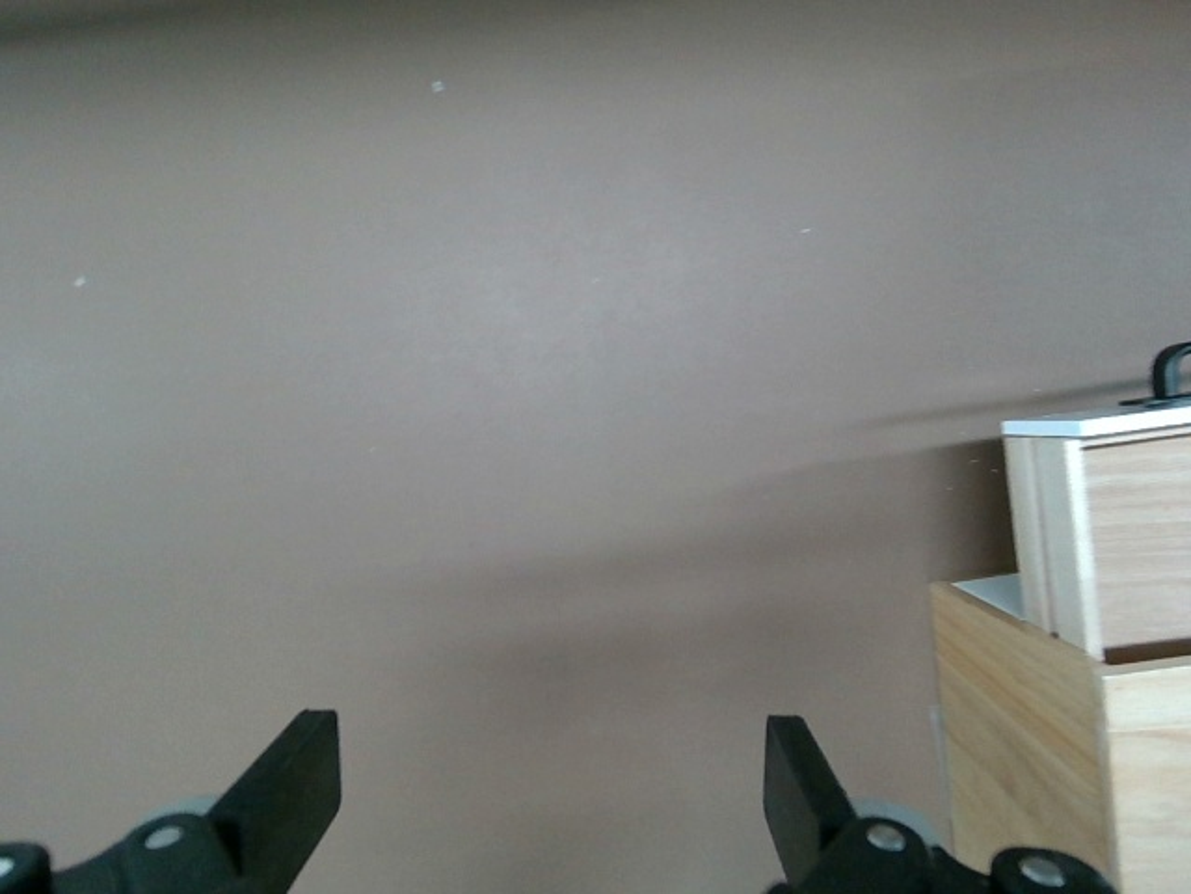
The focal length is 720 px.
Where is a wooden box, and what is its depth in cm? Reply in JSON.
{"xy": [1098, 479], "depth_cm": 41.6}
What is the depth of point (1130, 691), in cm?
37.8
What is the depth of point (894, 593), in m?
0.589
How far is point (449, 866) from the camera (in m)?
0.610
